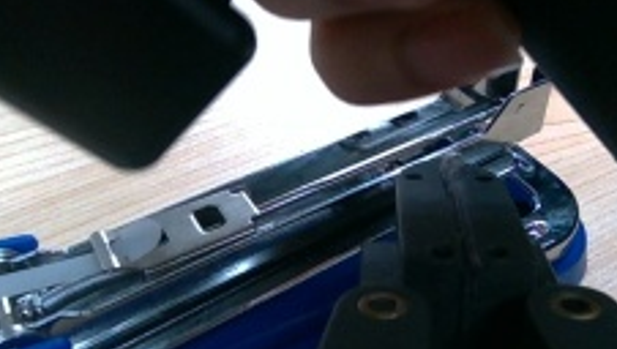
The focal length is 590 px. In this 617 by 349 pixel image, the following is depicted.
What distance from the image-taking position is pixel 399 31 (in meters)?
0.060

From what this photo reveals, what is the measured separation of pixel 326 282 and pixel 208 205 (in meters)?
0.024

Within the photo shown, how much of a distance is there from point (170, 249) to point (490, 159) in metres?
0.069

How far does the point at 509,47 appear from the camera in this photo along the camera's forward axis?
0.058 m

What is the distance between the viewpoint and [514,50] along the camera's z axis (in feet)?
0.194

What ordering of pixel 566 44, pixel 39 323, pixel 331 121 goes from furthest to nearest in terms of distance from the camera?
pixel 331 121, pixel 39 323, pixel 566 44

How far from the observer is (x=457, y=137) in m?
0.121

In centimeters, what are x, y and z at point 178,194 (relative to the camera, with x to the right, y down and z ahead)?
(-3.2, 0.5, 15.5)

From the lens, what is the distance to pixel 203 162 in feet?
0.538

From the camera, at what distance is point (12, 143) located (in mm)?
174

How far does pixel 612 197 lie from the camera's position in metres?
0.146

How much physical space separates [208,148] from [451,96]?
0.239 feet

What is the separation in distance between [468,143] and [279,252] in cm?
4.8

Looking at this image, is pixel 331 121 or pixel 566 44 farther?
pixel 331 121

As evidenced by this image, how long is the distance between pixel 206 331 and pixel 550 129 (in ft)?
0.394

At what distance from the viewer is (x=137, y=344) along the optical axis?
0.094 m

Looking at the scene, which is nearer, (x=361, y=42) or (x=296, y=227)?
(x=361, y=42)

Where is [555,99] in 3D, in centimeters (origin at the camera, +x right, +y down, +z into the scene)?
(7.9, -2.4, 18.2)

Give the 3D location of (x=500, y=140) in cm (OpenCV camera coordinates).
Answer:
(4.3, -0.8, 12.8)

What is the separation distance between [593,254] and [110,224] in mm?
114

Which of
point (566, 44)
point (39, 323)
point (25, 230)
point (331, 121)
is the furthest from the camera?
point (331, 121)

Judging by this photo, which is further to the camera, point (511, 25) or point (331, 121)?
point (331, 121)

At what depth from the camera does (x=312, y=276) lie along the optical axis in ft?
0.341
